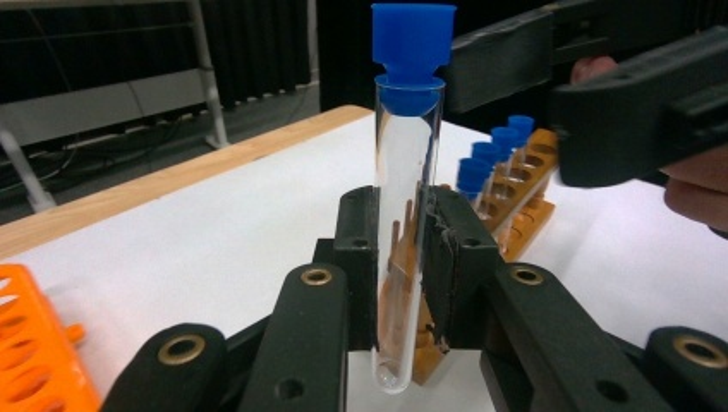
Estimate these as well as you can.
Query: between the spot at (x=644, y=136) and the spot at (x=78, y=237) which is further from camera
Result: The spot at (x=78, y=237) is the more distant one.
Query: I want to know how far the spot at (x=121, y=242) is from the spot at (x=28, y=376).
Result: approx 0.17 meters
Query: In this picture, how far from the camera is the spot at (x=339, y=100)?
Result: About 1.49 meters from the camera.
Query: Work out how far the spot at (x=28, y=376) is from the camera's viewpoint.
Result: The spot at (x=28, y=376) sits about 0.18 meters away.
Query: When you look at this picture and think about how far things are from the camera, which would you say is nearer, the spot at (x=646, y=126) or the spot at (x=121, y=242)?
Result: The spot at (x=646, y=126) is the nearer one.
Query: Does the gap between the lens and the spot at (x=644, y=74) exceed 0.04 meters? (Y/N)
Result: Y.
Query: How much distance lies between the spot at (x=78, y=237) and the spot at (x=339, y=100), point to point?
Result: The distance is about 1.25 meters.
